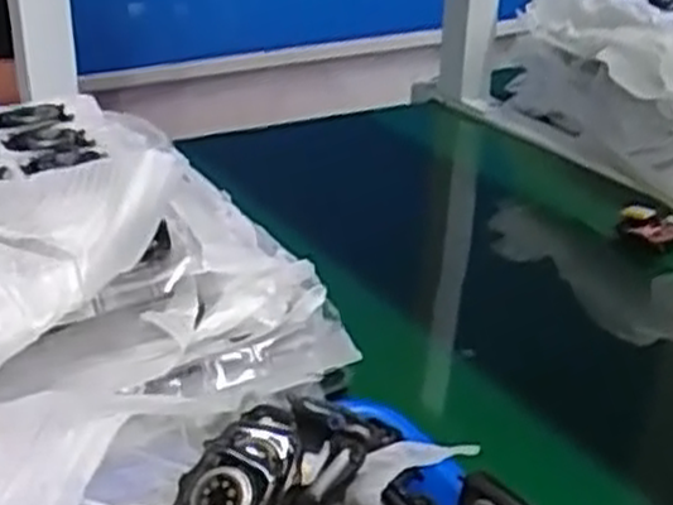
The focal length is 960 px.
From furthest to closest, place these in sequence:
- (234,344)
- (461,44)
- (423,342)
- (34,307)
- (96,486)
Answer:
(461,44), (423,342), (234,344), (96,486), (34,307)

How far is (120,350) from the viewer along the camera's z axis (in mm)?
417

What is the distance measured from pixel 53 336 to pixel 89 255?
0.230 ft

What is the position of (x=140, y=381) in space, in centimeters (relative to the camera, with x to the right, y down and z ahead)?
(-8.5, 5.6, 41.0)

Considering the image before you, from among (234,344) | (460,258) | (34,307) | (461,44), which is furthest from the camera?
(460,258)

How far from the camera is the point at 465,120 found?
0.958 metres

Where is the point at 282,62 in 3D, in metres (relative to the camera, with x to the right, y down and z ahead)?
(-0.086, -0.297, 1.506)

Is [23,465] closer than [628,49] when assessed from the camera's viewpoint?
Yes

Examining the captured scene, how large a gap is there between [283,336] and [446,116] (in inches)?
22.55

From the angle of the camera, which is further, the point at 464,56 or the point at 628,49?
the point at 464,56

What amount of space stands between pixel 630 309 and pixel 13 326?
56.9 centimetres

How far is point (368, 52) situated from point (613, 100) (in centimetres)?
74.0

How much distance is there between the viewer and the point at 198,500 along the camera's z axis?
371 mm

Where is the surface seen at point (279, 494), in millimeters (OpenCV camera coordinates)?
(-23, 96, 376)

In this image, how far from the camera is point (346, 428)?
41.0cm

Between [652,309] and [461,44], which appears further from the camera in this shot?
[461,44]

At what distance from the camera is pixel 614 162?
808mm

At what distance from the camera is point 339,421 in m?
0.410

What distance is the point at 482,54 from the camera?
0.962 m

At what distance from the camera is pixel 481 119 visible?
961 mm

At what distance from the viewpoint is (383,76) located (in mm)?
1564

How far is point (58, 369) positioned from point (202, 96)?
1.145 meters
